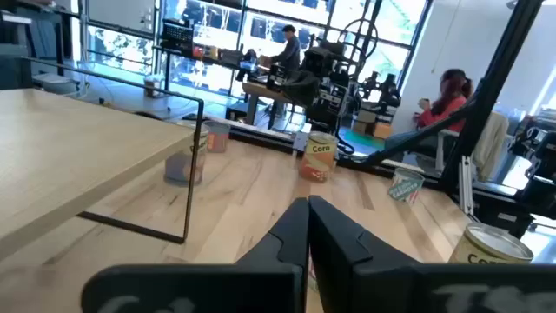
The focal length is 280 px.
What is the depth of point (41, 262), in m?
0.279
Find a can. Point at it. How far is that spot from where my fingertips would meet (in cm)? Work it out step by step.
Where the fingertips would meet: pixel (306, 208), depth ≈ 11.0 cm
Can: pixel (317, 162), depth ≈ 60.5 cm
Forward = object depth - fingertip depth = 60.5 - 11.0 = 49.5 cm
Right of the fingertips ≈ 6.9 cm
Down from the fingertips ≈ -1.3 cm
Distance = √(forward² + right² + down²) = √(49.5² + 6.9² + (-1.3)²) = 50.0 cm
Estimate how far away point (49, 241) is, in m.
0.305
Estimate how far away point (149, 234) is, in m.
0.352
